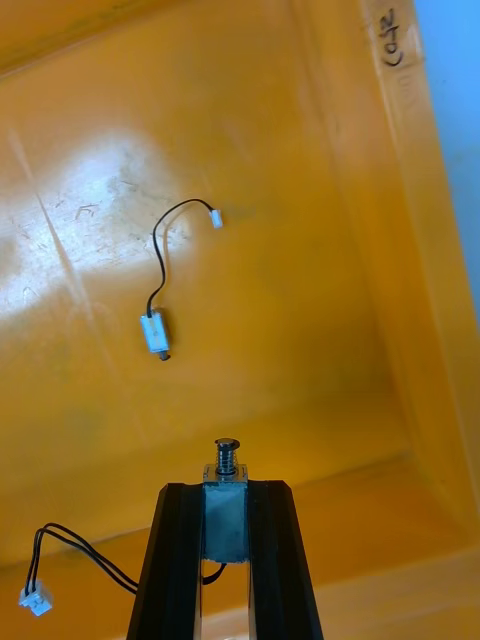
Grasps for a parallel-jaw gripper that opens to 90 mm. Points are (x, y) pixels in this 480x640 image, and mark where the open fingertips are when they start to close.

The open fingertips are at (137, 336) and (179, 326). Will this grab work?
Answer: Yes

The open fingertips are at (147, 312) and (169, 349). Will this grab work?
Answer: No

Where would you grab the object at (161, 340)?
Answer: [[128, 334], [188, 326]]

